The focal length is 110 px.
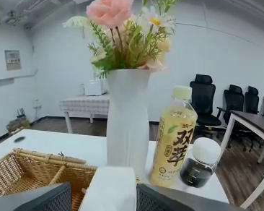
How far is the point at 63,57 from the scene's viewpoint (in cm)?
229.9

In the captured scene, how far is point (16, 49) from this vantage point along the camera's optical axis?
1.781 metres

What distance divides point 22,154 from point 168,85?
240.7cm

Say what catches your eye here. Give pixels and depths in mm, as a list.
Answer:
- vase (128, 118): 177 mm

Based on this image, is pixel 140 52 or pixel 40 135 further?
pixel 40 135

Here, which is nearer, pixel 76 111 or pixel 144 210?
pixel 144 210

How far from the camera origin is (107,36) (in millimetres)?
142

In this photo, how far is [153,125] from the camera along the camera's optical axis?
2441 mm

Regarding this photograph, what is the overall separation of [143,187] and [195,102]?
7.683ft

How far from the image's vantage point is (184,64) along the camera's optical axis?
2.181m

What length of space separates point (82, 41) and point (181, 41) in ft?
6.658

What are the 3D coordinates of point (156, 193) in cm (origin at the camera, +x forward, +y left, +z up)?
(6.6, -2.2, -6.2)

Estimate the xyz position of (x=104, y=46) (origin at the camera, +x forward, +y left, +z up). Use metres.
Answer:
(0.144, 0.034, 0.082)

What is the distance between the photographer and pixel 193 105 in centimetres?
209.8

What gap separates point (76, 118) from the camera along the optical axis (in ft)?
8.813

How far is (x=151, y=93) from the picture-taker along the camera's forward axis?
2.350m

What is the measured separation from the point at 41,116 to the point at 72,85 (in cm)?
150.2

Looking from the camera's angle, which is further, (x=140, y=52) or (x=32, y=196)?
(x=140, y=52)
